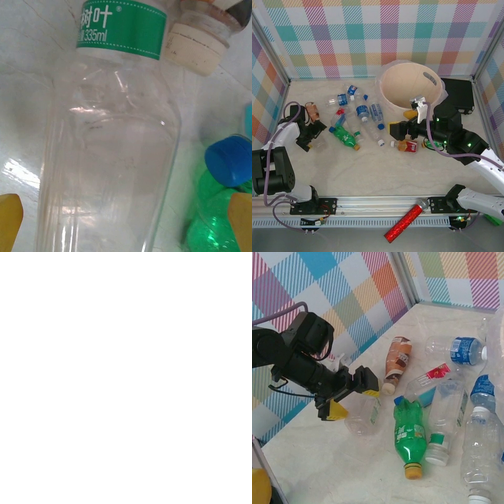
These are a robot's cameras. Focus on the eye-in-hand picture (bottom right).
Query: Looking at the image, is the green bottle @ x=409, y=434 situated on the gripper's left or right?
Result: right
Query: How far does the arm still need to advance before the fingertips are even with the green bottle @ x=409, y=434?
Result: 30.3 cm
